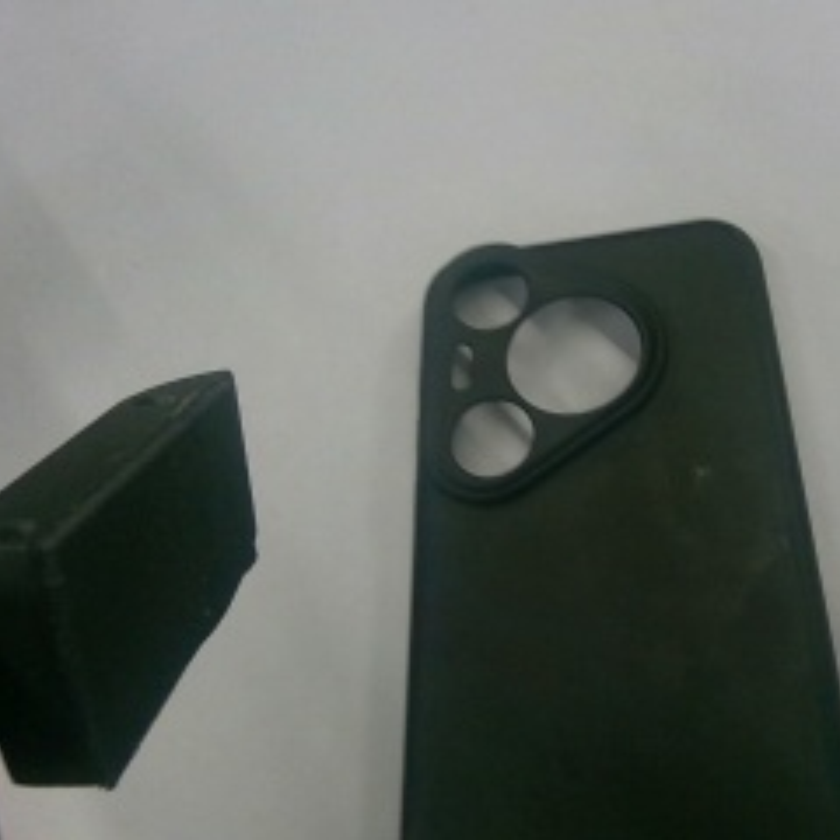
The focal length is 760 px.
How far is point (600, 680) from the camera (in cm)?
13.4
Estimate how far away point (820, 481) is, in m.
0.15
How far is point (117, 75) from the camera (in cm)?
26.2
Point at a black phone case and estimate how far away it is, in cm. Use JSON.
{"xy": [628, 712], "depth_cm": 13.1}
